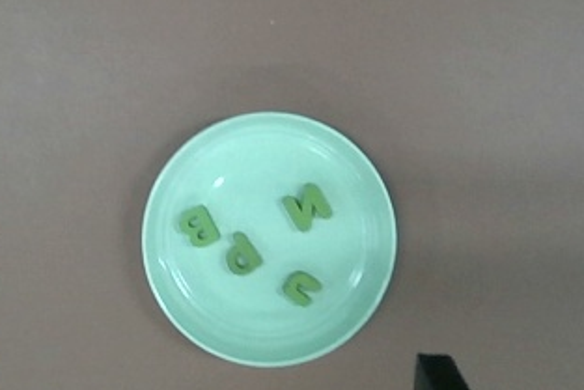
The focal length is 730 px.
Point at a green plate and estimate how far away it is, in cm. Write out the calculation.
Pixel: (267, 226)
Edges: (268, 112), (268, 366)
Apparent size = 366 - 112 = 254 px
Actual size ~ 20.1 cm
Depth = focal length * actual size / apparent size = 730 * 20.1 / 254 = 57.8 cm
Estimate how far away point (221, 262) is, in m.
0.589
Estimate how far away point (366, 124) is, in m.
0.601
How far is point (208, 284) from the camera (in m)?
0.589
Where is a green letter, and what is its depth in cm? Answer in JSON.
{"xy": [312, 206], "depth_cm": 58.9}
